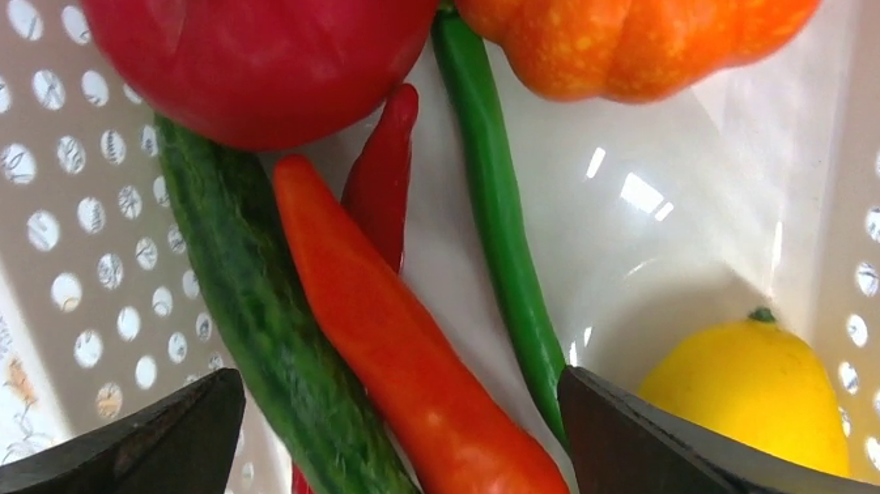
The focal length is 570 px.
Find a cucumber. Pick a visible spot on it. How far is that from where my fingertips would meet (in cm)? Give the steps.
Where the fingertips would meet: at (399, 381), depth ≈ 14.9 cm
Cucumber: at (298, 378), depth ≈ 15.5 cm
Ahead = object depth − fingertip depth = 15.5 − 14.9 = 0.6 cm
Right of the fingertips ≈ -2.8 cm
Down from the fingertips ≈ 0.0 cm
Total distance = √(ahead² + right² + down²) = √(0.6² + (-2.8)² + 0.0²) = 2.9 cm
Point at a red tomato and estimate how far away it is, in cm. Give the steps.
Pixel: (264, 67)
Edges: (117, 71), (408, 71)
Apparent size = 408 − 117 = 291 px
True size ≈ 6.1 cm
Distance from the camera = focal length × true size ÷ apparent size = 570 × 6.1 ÷ 291 = 11.9 cm
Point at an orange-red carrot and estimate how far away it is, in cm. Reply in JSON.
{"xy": [488, 472], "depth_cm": 16.3}
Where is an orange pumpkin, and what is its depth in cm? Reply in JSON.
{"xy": [623, 47], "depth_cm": 11.1}
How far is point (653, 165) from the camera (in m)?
0.164
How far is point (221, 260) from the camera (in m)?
0.152
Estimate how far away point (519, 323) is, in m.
0.179
